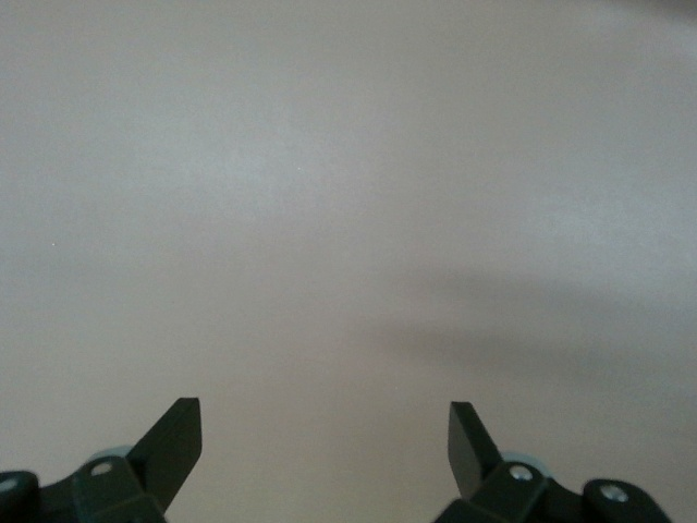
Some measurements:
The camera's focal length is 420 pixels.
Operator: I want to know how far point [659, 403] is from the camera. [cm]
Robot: 60.3
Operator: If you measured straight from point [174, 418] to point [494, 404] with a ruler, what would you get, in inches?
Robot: 22.4
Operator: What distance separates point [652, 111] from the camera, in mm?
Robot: 564
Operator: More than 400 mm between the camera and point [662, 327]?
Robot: Yes
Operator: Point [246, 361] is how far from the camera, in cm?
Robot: 62.3
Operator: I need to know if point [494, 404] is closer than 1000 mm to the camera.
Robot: Yes
